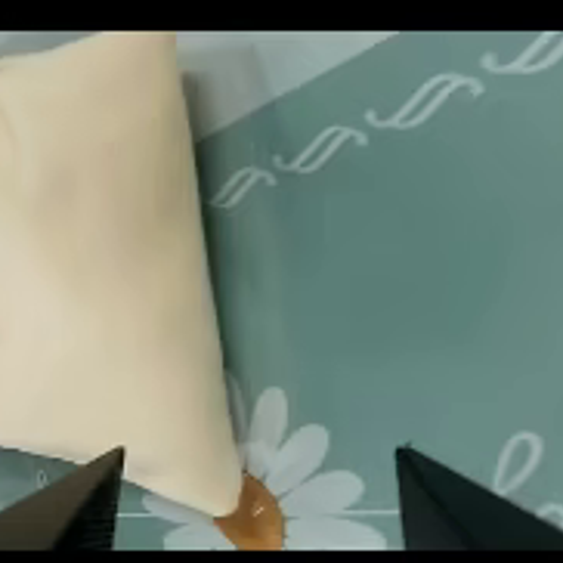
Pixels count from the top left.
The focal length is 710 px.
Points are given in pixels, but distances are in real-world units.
Measured point to point, the point at (88, 468) and the point at (177, 375) are 7.1 cm apart.
The point at (437, 199) is at a depth of 20.4 cm.
In this image, the depth of the point at (428, 289) is roughly 21.2 cm.
